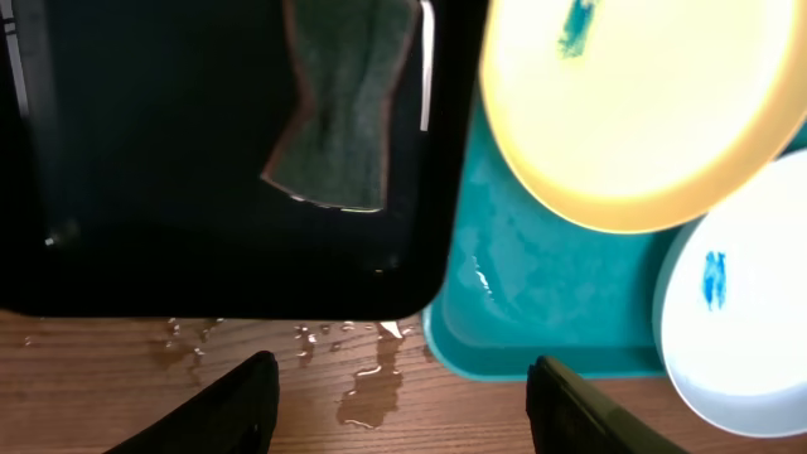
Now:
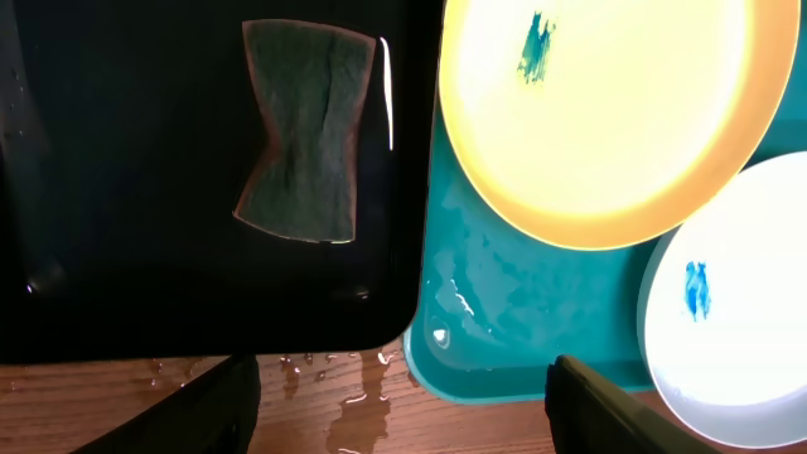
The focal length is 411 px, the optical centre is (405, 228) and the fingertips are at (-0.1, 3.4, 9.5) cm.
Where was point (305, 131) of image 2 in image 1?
[342, 92]
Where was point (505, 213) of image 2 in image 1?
[534, 190]
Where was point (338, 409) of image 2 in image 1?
[351, 380]
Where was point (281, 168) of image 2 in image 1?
[315, 130]
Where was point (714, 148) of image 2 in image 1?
[746, 138]
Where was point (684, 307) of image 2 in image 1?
[700, 295]
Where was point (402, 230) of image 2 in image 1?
[431, 202]
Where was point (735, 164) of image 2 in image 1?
[767, 154]
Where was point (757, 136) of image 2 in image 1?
[789, 129]
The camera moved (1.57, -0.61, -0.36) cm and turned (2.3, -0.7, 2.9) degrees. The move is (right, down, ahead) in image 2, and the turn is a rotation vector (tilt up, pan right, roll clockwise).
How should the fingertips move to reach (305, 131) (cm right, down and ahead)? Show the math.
Match in image 1: (342, 92)
Lens distortion: small
Corrected for the turn = (342, 92) rotated by (-2.3, 0.7, -2.9) degrees = (342, 113)
Shift in x = 342 - 305 = 37 px
Pixels from centre = 342 - 405 = -63 px
Depth = (focal length · move right - pixels from centre · move ahead) / shift = (411 · 1.57 - (-63) · (-0.36)) / 37 = (645.27 - 22.68) / 37 = 622.59 / 37 = 16.8 cm
Right of the camera = (x - centre x) · depth / focal length = (305 - 405) · 16.8 / 411 = -4.1 cm
Down from the camera = (y - centre y) · depth / focal length = (131 - 228) · 16.8 / 411 = -4.0 cm
Offset = (right, down, depth) - fingertips = (-4.1, -4.0, 16.8) - (-0.1, 3.4, 9.5) = (-4.0, -7.4, 7.3) cm
If I closed now, would that point be between the fingertips? no
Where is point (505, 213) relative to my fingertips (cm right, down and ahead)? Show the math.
Match in image 1: (534, 190)
Lens distortion: small
Corrected for the turn = (534, 190) rotated by (-2.3, 0.7, -2.9) degrees = (537, 200)
Shift in x = 537 - 505 = 32 px
Pixels from centre = 537 - 405 = 132 px
Depth = (focal length · move right - pixels from centre · move ahead) / shift = (411 · 1.57 - 132 · (-0.36)) / 32 = (645.27 - (-47.52)) / 32 = 692.79 / 32 = 21.6 cm
Right of the camera = (x - centre x) · depth / focal length = (505 - 405) · 21.6 / 411 = 5.3 cm
Down from the camera = (y - centre y) · depth / focal length = (213 - 228) · 21.6 / 411 = -0.8 cm
Offset = (right, down, depth) - fingertips = (5.3, -0.8, 21.6) - (-0.1, 3.4, 9.5) = (5.4, -4.2, 12.1) cm
If I closed now, would that point be between the fingertips? no
